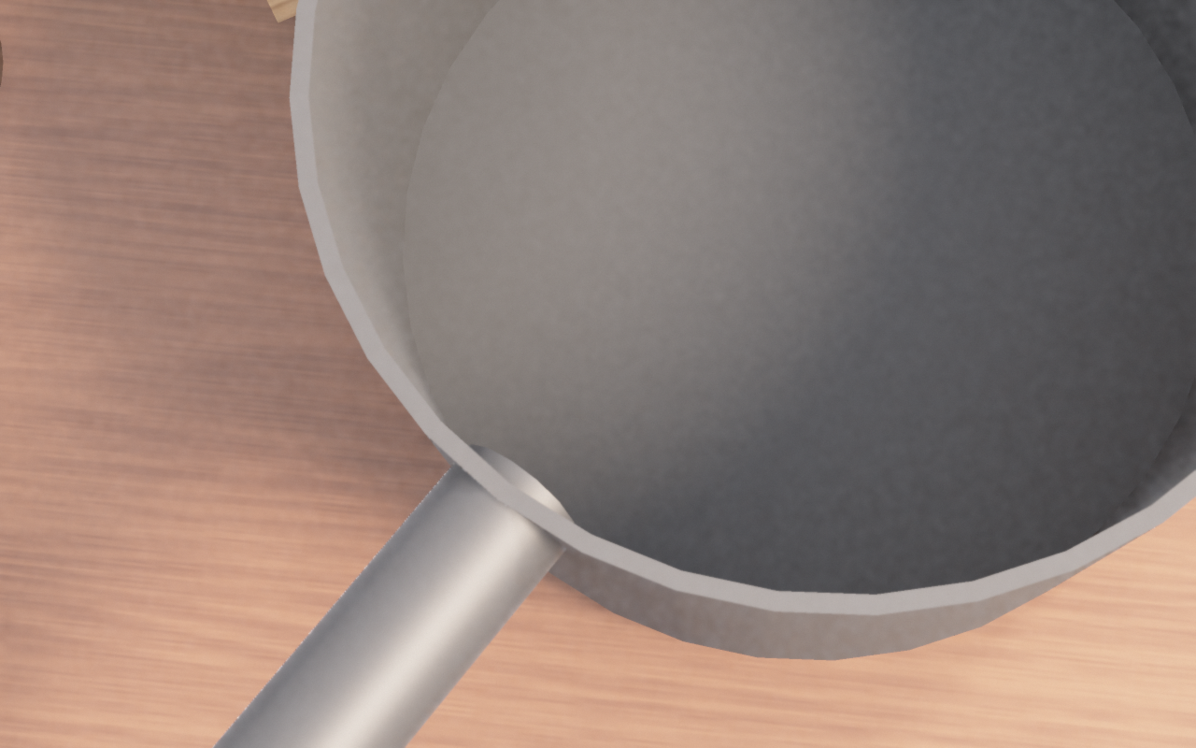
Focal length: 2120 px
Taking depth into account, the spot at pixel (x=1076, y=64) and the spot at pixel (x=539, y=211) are 111 mm apart.
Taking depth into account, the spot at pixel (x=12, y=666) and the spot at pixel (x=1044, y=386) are 205 mm apart.
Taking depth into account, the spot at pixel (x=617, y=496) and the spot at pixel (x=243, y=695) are 81 mm apart.
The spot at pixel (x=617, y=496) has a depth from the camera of 406 mm.
